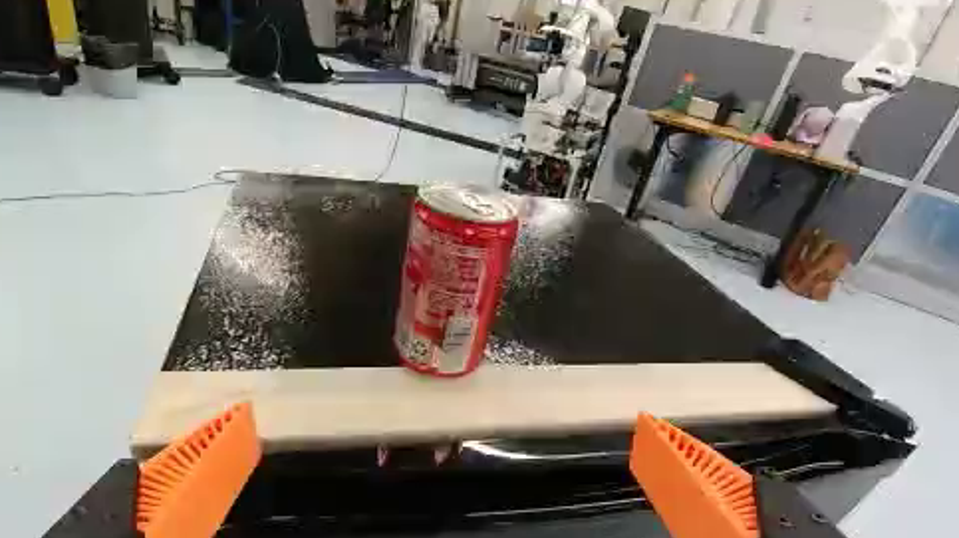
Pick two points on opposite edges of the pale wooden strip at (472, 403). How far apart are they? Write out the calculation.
True size ≈ 42.7 cm
Opposite edges: (141, 414), (813, 393)
Size in pixels = √((813 − 141)² + (414 − 393)²) = 672 px
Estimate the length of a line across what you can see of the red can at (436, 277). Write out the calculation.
True size ≈ 5.6 cm
Opposite edges: (401, 269), (501, 294)
Size in pixels = √((501 − 401)² + (294 − 269)²) = 103 px
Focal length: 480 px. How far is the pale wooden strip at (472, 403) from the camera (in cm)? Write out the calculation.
Depth = focal length × true size ÷ size in pixels = 480 × 42.7 ÷ 672 = 30.5 cm
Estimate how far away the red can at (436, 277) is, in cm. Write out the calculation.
Depth = focal length × true size ÷ size in pixels = 480 × 5.6 ÷ 103 = 26.1 cm
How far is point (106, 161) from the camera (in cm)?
245.1
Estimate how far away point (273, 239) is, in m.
0.41
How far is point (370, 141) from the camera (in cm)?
372.5
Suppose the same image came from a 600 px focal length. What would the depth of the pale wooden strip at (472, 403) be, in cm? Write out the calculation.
Depth = focal length × true size ÷ size in pixels = 600 × 42.7 ÷ 672 = 38.1 cm
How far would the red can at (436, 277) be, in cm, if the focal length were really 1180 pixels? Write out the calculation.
Depth = focal length × true size ÷ size in pixels = 1180 × 5.6 ÷ 103 = 64.2 cm
